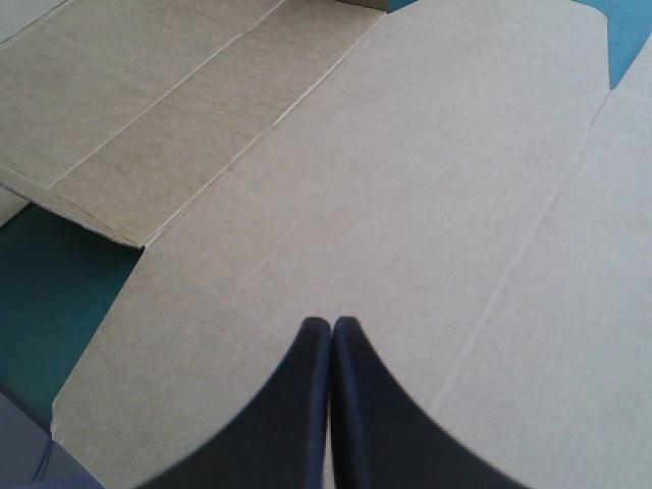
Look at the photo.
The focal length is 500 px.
I want to know how far pixel (340, 153) is from the camera. Measure in centimetres. -> 34.4
Length of the straight line joining pixel (79, 449) and pixel (627, 345), in centimetres? -> 27.4
Give the depth of pixel (627, 345) relative to the camera. Measure in centimetres. -> 25.4
